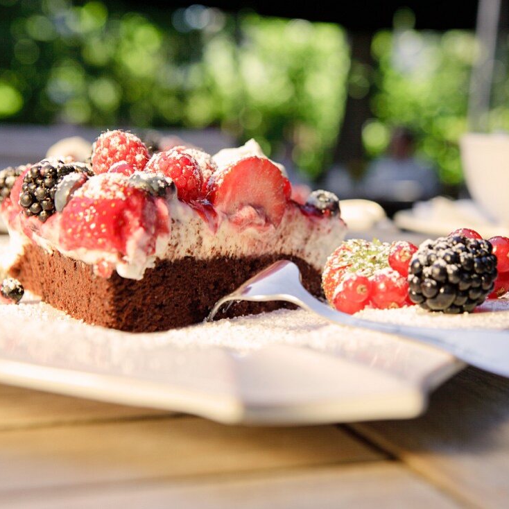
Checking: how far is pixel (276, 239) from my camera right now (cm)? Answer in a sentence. The camera depth at pixel (276, 239) is 44.8 cm.
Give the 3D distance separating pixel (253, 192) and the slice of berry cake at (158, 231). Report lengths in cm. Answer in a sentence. Measured in 3D, the distance from pixel (253, 192) to the slice of berry cake at (158, 231) is 4.7 cm.
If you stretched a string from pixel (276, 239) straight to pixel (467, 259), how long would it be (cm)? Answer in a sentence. The 3D distance between pixel (276, 239) and pixel (467, 259) comes to 10.2 cm.
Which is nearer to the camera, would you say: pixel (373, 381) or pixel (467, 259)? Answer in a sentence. Of pixel (373, 381) and pixel (467, 259), the lower depth value goes to pixel (373, 381).
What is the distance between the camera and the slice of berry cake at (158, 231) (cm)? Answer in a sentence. Measured from the camera, the slice of berry cake at (158, 231) is 39.3 cm away.
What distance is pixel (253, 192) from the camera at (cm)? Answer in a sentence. Pixel (253, 192) is at a depth of 42.5 cm.
